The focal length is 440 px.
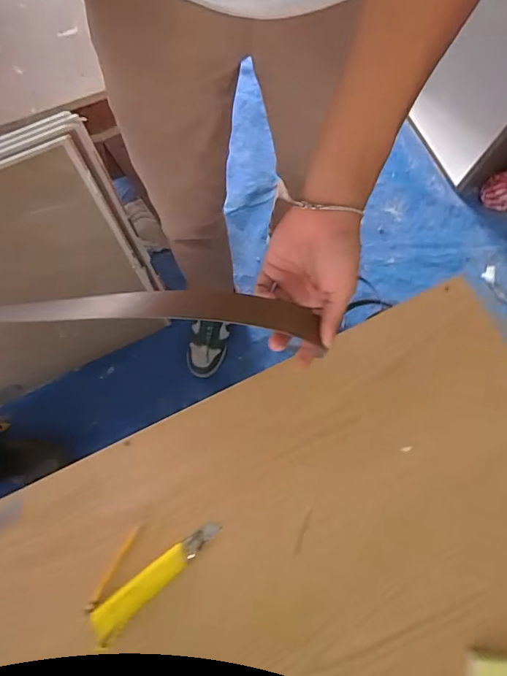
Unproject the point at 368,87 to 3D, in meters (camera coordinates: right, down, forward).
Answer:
(0.088, -0.192, 0.336)

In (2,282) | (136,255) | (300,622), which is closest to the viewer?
(300,622)

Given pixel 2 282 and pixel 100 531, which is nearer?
pixel 100 531

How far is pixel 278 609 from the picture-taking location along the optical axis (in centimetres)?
51.4

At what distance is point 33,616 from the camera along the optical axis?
512 millimetres

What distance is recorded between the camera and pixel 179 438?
559 millimetres

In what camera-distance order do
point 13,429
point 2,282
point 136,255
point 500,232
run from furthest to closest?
point 500,232 → point 13,429 → point 136,255 → point 2,282

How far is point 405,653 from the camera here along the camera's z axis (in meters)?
0.511

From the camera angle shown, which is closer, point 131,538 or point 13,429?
point 131,538

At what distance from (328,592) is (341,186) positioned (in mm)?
456

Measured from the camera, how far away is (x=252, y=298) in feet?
1.324

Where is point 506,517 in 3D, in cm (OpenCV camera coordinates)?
(31.2, 22.1, 54.0)

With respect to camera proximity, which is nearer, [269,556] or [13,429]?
[269,556]

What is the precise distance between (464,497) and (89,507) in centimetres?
46.4

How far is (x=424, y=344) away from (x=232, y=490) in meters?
0.317

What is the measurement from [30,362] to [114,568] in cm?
74.3

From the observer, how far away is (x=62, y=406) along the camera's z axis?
1167 mm

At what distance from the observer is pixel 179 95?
20.78 inches

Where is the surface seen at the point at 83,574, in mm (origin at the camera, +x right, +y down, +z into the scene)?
(-202, 281, 521)

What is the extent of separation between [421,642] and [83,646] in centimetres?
39.2

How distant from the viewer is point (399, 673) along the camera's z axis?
0.505 metres

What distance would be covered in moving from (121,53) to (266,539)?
0.593 metres

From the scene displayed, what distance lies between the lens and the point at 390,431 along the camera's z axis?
1.866 feet
